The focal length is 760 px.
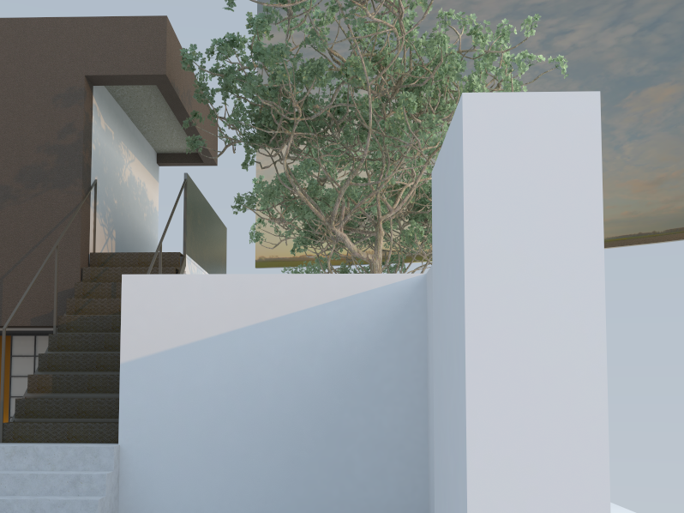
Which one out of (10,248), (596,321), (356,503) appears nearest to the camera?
(596,321)

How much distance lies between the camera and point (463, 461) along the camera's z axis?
2622mm

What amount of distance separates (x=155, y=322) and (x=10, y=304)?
3.15m

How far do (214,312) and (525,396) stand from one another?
14.6 ft

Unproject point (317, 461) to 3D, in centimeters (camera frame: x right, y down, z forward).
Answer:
(-21, 178, 645)

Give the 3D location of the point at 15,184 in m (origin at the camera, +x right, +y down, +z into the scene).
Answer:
(-3.90, -0.85, 9.12)

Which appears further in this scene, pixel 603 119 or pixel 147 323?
pixel 603 119

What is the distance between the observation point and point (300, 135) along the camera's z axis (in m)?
8.74

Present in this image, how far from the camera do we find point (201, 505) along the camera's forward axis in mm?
6382

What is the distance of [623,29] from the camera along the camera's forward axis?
63.7ft

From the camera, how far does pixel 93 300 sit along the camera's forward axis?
330 inches

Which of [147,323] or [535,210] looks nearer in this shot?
[535,210]

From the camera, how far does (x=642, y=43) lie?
19.1 metres

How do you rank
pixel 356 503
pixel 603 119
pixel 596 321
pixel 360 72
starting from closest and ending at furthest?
pixel 596 321, pixel 356 503, pixel 360 72, pixel 603 119

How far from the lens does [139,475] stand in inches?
253

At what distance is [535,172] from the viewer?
2729 mm

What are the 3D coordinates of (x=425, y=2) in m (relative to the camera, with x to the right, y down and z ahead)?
(0.76, -2.31, 7.27)

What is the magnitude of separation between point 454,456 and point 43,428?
5.04m

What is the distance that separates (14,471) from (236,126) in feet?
16.8

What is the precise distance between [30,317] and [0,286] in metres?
0.52

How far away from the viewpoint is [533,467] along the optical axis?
2.54 m

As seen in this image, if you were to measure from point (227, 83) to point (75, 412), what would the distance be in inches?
161

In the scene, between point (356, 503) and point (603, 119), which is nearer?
point (356, 503)
